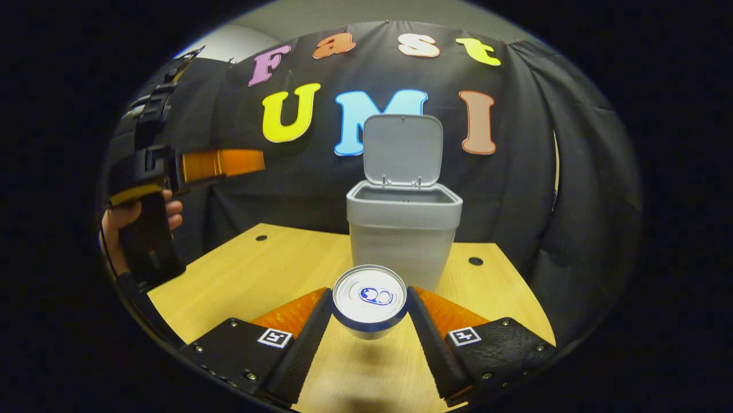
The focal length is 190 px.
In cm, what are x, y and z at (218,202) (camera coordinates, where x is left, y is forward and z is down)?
(80.3, 72.2, -5.8)

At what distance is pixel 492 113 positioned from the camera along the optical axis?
0.50 metres

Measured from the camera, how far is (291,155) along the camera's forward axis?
689 millimetres

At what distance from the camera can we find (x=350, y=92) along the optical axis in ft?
1.85

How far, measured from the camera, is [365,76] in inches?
21.13

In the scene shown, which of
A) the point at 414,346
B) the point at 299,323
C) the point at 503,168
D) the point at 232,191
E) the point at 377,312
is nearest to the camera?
the point at 299,323

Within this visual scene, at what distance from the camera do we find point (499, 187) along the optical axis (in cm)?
61.3

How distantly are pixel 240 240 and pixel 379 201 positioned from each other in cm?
65.0

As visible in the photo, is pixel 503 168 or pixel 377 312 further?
pixel 503 168

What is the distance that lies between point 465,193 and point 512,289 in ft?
1.48

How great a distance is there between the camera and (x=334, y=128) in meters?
0.63

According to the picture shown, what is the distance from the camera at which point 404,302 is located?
0.12m

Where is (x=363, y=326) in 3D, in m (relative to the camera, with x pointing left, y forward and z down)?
(0.004, 0.108, 0.095)

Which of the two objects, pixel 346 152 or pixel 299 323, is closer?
pixel 299 323

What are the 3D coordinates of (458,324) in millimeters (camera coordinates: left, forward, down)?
(-54, 79, 77)

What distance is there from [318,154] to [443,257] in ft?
2.03

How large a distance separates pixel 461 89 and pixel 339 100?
494 mm

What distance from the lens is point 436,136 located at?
1.237 feet

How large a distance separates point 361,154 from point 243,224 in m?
0.73

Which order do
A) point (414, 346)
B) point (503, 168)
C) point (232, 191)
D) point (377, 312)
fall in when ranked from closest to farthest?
1. point (377, 312)
2. point (414, 346)
3. point (503, 168)
4. point (232, 191)

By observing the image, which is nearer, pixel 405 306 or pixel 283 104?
pixel 405 306

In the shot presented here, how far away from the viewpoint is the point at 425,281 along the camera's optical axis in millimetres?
320

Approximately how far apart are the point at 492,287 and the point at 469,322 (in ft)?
1.41
